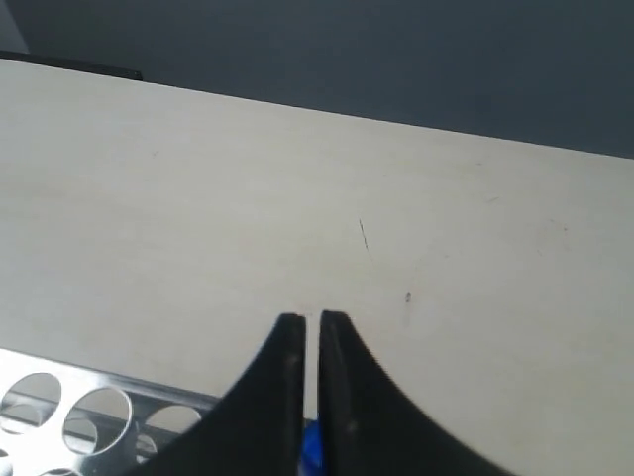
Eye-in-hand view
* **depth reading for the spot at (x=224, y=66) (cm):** 85.9
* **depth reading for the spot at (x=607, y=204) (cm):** 33.8
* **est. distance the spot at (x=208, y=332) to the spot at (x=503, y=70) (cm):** 56.3
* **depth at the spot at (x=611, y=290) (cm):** 28.7
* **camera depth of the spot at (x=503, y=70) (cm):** 66.5
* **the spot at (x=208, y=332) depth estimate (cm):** 28.1
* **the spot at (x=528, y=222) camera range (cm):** 33.0
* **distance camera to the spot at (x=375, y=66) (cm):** 73.7
